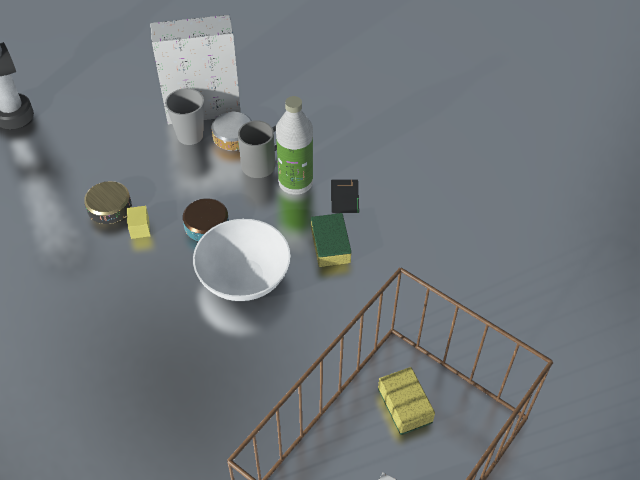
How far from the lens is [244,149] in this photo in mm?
1624

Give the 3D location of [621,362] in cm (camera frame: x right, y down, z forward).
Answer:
(51.1, 20.8, 142.9)

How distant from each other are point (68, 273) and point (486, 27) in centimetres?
110.0

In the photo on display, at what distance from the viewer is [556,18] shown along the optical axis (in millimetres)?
1986

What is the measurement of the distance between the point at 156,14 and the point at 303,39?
359 millimetres

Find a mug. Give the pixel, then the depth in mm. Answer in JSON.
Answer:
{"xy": [257, 155], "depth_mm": 1626}

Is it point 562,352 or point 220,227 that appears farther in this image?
point 220,227

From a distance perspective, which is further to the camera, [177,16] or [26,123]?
[177,16]

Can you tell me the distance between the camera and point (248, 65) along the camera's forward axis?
1.88 m

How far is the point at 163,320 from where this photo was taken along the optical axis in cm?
147.6

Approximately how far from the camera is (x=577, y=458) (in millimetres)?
1325

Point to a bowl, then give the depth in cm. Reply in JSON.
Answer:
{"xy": [241, 259], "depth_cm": 155.2}

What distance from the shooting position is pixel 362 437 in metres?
1.34

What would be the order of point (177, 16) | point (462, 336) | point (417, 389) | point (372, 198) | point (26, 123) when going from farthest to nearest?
point (177, 16) > point (26, 123) > point (372, 198) > point (462, 336) > point (417, 389)

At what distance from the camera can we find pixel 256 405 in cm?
137.8

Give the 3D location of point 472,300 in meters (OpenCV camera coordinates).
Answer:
(0.272, 0.108, 1.504)

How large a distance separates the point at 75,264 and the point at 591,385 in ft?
3.06

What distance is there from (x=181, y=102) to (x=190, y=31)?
158mm

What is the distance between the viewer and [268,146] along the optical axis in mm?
1621
